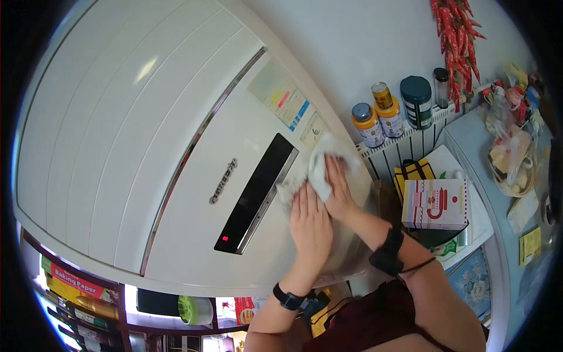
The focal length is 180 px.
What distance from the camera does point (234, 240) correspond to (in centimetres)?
27.7

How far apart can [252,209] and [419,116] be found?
2.239 ft

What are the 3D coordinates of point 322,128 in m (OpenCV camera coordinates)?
(0.067, -0.101, 0.338)

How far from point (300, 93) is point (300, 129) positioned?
6.3cm

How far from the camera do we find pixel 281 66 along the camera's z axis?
24.0 cm

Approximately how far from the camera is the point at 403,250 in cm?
28.0

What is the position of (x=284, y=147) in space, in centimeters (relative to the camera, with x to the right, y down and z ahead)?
(-0.5, -5.4, 29.0)

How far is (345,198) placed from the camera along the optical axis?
0.334m

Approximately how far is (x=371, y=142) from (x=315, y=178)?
0.502 meters

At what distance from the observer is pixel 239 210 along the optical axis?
266 millimetres

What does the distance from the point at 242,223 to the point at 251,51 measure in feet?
0.848

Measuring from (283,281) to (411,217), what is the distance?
40.2 cm

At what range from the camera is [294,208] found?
0.322 metres

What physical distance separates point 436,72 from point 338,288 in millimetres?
1252

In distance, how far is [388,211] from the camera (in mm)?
884

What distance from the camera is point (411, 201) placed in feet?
1.486

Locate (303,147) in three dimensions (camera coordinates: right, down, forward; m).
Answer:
(0.028, -0.059, 0.318)

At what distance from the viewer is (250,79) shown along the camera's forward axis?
8.28 inches
